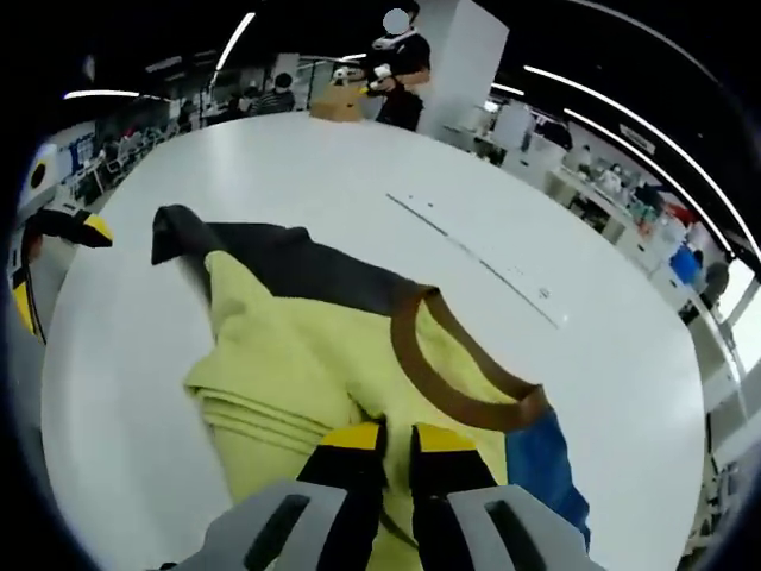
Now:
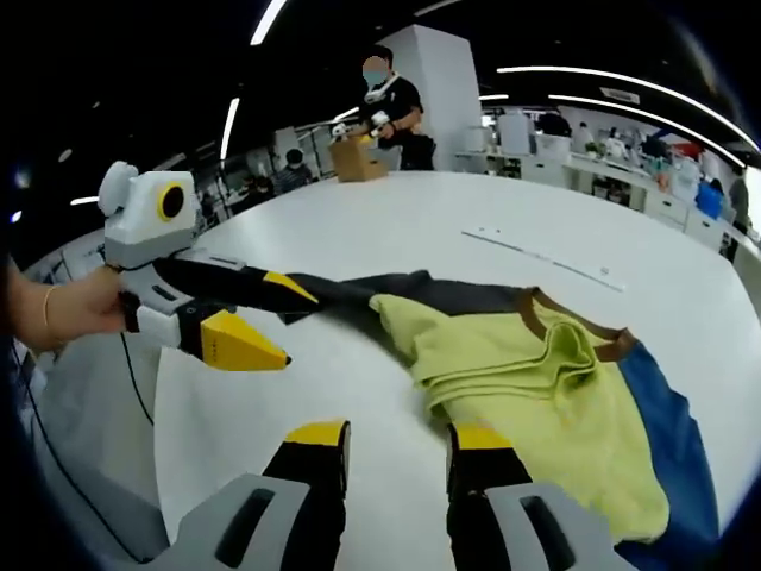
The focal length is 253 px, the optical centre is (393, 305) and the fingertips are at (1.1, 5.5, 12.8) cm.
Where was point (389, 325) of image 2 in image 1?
[212, 294]
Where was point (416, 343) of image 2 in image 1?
[220, 329]
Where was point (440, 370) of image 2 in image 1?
[214, 382]
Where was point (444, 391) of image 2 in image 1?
[214, 412]
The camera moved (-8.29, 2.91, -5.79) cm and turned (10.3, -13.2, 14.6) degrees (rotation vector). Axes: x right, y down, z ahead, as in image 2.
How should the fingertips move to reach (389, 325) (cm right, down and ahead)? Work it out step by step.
In image 1: (212, 294)
Lens distortion: too large to triangulate
Depth by eye ≈ 22.6 cm
Right of the camera = (x - centre x) · depth / focal length = (389 - 393) · 22.6 / 253 = -0.4 cm
Down from the camera = (y - centre y) · depth / focal length = (325 - 305) · 22.6 / 253 = 1.8 cm
Offset = (right, down, depth) - fingertips = (-0.4, 1.8, 22.6) - (1.1, 5.5, 12.8) = (-1.5, -3.7, 9.8) cm
Between the fingers? no
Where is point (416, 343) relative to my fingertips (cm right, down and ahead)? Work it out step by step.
In image 1: (220, 329)
Lens distortion: too large to triangulate
Depth by eye ≈ 20.3 cm
Right of the camera = (x - centre x) · depth / focal length = (416 - 393) · 20.3 / 253 = 1.8 cm
Down from the camera = (y - centre y) · depth / focal length = (343 - 305) · 20.3 / 253 = 3.0 cm
Offset = (right, down, depth) - fingertips = (1.8, 3.0, 20.3) - (1.1, 5.5, 12.8) = (0.7, -2.5, 7.5) cm
Between the fingers? no
